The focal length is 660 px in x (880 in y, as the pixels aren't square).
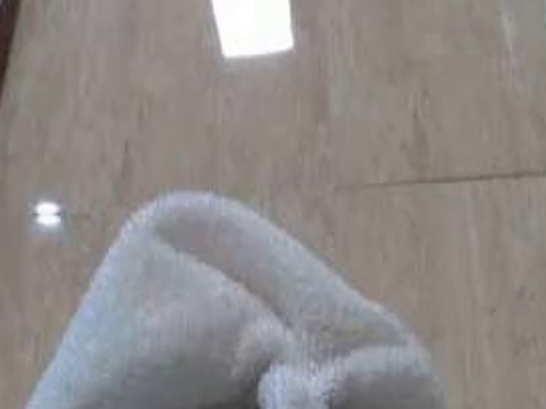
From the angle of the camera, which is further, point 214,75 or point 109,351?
point 214,75

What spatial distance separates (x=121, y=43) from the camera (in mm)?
506

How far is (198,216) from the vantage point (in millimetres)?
241

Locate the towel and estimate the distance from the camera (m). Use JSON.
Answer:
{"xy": [182, 309], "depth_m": 0.225}

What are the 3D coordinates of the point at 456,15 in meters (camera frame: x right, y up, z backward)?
(0.133, 0.103, -0.481)

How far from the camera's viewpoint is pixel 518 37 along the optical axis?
1.530 feet

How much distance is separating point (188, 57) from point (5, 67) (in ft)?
0.46

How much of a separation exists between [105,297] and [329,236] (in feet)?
0.68

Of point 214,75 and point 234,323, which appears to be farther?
point 214,75

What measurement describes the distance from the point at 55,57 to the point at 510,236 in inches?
13.65

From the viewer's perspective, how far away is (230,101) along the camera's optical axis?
469mm

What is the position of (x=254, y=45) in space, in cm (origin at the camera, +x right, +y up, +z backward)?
(-1.4, 8.9, -49.0)

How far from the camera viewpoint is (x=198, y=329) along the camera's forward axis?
0.730 ft

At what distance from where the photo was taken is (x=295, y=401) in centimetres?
20.7

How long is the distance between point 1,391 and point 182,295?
219mm

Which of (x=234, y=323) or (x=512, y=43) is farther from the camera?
(x=512, y=43)

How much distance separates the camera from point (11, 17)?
515mm

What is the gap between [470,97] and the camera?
0.45 metres
